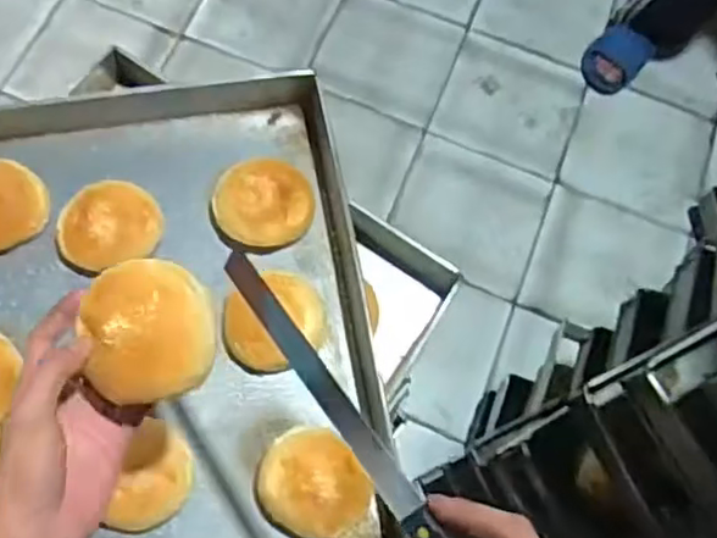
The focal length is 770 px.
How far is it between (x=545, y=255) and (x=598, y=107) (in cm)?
43.3

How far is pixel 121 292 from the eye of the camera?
19.17 inches

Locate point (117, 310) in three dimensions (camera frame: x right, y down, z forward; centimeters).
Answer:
(-15.4, 2.6, 48.5)

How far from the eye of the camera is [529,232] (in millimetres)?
1763

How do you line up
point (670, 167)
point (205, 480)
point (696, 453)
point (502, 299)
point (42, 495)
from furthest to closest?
point (670, 167) > point (502, 299) > point (205, 480) > point (696, 453) > point (42, 495)

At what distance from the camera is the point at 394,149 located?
174.3 centimetres

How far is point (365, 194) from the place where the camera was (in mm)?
1705

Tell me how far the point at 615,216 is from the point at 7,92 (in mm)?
1438

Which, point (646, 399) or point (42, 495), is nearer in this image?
point (42, 495)

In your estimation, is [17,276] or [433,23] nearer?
[17,276]

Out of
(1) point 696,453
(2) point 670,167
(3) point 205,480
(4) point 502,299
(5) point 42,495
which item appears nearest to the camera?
(5) point 42,495

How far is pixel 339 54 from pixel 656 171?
2.593ft

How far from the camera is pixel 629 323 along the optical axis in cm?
95.3

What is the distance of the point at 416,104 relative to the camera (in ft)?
5.981

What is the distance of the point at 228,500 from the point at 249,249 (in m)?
0.233

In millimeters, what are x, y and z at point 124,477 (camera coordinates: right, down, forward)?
(-198, 175, 649)

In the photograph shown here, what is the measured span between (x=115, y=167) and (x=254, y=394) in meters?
0.294

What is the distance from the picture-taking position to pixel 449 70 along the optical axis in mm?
1884

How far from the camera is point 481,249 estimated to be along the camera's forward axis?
1.725 meters

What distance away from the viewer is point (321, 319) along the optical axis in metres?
0.741

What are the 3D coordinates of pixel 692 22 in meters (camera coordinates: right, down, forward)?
(0.802, -0.600, 1.915)

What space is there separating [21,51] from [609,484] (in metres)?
1.626

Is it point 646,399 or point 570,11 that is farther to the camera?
point 570,11
